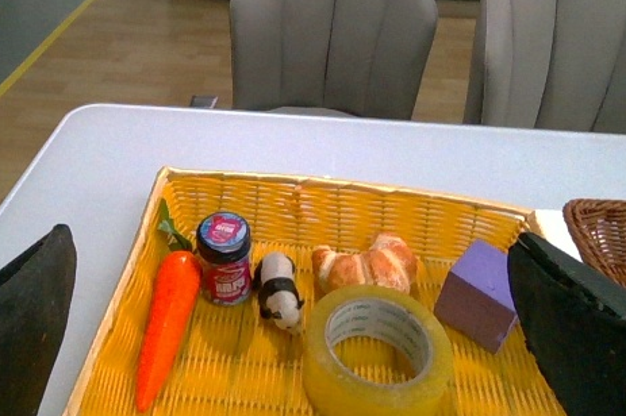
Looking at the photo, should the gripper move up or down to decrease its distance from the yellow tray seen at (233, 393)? Down
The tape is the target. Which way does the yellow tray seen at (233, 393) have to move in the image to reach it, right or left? Right
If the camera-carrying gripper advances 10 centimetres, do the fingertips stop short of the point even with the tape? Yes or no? Yes
